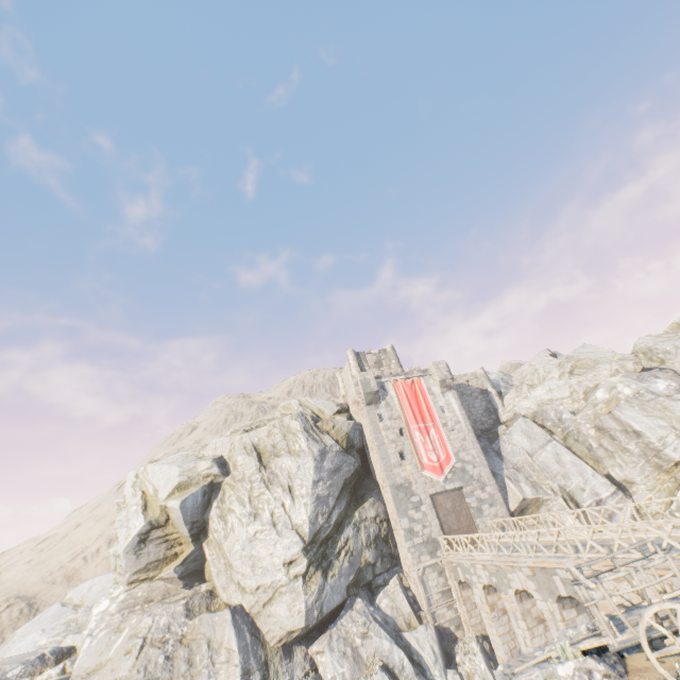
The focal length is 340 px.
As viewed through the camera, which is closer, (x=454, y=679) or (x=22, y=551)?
(x=454, y=679)

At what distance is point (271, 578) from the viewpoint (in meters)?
21.5

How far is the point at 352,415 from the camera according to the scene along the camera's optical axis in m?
32.6

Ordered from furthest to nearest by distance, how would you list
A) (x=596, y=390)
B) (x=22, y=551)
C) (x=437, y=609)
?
(x=22, y=551), (x=596, y=390), (x=437, y=609)

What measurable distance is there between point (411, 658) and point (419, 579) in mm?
4063

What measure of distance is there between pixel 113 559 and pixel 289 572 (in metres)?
14.0

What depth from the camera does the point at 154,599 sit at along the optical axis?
74.1 ft

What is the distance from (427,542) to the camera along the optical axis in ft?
80.5

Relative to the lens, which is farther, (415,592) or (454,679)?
(415,592)

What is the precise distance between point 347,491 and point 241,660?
11.4 meters

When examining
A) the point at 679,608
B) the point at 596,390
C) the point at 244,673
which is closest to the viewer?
the point at 679,608

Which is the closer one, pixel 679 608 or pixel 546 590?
pixel 679 608

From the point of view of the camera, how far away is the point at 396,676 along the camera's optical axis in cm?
1878

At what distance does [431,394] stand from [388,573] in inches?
565

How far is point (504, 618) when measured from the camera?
65.6ft

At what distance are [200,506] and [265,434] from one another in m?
6.94

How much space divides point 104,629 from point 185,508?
24.7 ft

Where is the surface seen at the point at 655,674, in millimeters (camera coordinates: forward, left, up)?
(6246, -5787, -6139)

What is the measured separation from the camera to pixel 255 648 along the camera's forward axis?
19547mm

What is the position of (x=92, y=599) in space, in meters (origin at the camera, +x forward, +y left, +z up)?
(27.92, 20.29, -21.33)

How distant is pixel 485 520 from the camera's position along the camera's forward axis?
85.9 ft

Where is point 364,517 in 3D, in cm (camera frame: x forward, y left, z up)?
(2552, -187, -1336)

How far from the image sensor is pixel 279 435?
2805cm
